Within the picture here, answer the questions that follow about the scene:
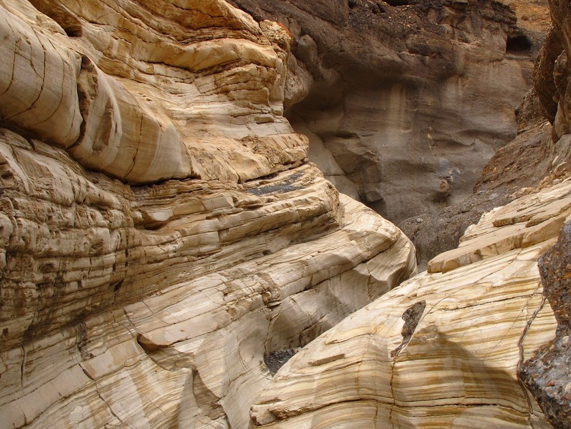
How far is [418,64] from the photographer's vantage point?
16.1 meters

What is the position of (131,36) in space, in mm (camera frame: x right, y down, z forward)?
(-2071, -2387, 6866)

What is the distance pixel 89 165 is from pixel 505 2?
21.2 meters

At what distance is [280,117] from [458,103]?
33.8 ft

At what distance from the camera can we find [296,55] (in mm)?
13489

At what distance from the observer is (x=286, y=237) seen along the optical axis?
7.29 m

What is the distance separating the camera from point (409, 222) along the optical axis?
13564mm

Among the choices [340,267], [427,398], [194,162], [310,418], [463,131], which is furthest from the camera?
[463,131]

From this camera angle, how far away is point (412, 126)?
16737mm

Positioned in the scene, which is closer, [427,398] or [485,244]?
[427,398]

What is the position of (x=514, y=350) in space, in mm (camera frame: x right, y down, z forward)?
(1465, 868, 3208)

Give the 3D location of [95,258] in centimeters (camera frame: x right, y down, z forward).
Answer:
(-172, 40, 465)

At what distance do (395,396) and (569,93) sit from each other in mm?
5129

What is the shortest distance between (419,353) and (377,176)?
41.7ft

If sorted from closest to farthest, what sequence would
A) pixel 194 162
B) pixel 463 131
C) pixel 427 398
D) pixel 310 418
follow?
pixel 427 398, pixel 310 418, pixel 194 162, pixel 463 131

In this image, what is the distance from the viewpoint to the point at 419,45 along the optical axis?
16.0 metres

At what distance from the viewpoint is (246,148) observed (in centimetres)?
776

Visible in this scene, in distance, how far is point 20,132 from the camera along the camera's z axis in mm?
4192

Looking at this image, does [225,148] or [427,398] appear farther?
[225,148]

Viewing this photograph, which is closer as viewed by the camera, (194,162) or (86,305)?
(86,305)

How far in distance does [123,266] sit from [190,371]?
125 cm

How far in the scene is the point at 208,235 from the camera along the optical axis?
609 centimetres

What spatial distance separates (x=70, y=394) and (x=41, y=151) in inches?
81.7
